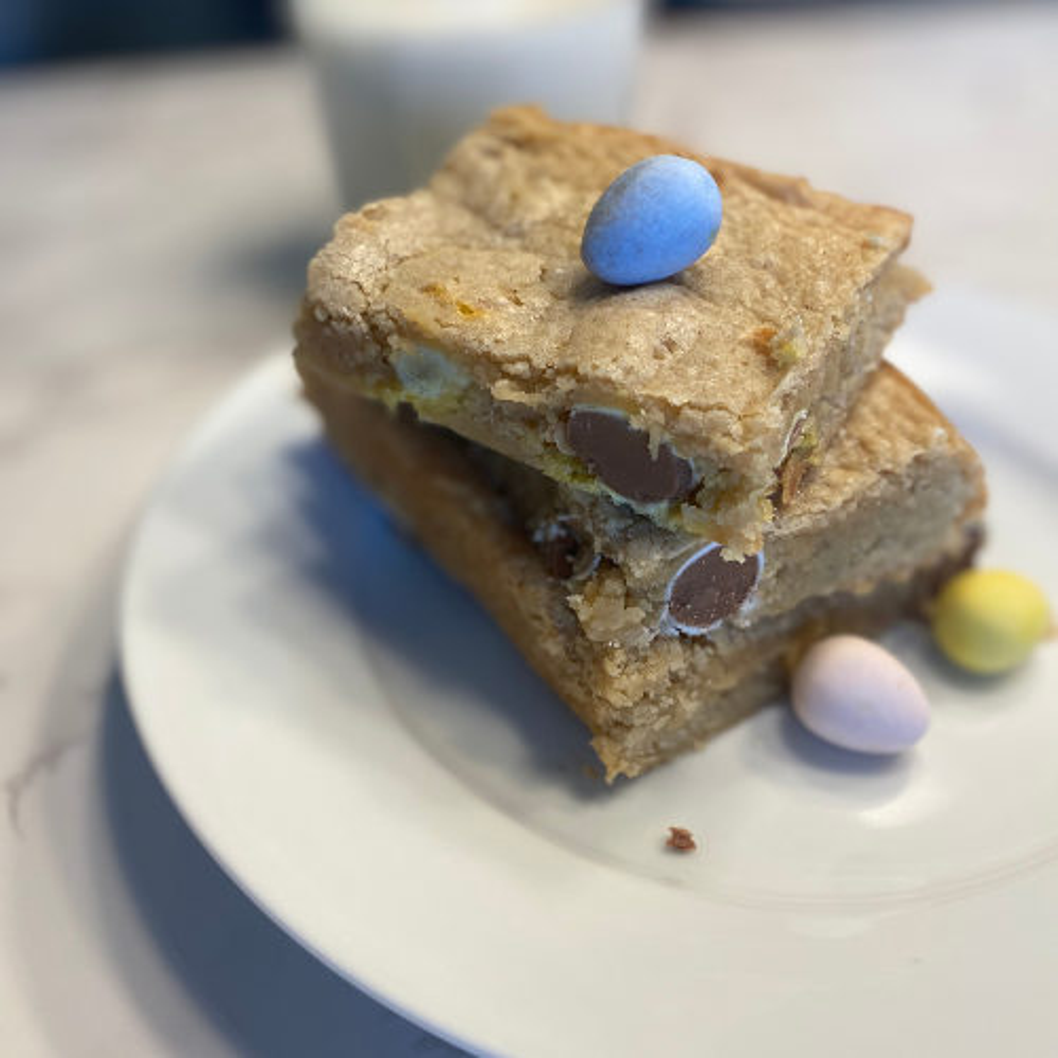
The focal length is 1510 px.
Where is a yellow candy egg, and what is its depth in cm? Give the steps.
Position in the image: (989, 621)
Edges: (934, 629), (1048, 610)
Size in pixels = sqrt((1048 - 934)**2 + (629 - 610)**2) = 116 px
Real size ~ 2.1 cm
Distance = focal length * real size / size in pixels = 1510 * 2.1 / 116 = 27.3 cm
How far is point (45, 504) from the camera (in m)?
0.338
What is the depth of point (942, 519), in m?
0.275
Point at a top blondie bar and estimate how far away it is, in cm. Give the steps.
Position in the image: (597, 345)
Edges: (309, 274), (877, 362)
Size in pixels = sqrt((877 - 309)**2 + (362 - 274)**2) = 575 px
Real size ~ 9.5 cm
Distance = focal length * real size / size in pixels = 1510 * 9.5 / 575 = 24.9 cm
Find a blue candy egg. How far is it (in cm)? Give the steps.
Position in the image: (652, 221)
Edges: (591, 269), (709, 176)
Size in pixels = sqrt((709 - 591)**2 + (269 - 176)**2) = 150 px
Real size ~ 2.4 cm
Distance = focal length * real size / size in pixels = 1510 * 2.4 / 150 = 24.2 cm
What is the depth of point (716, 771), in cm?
26.3
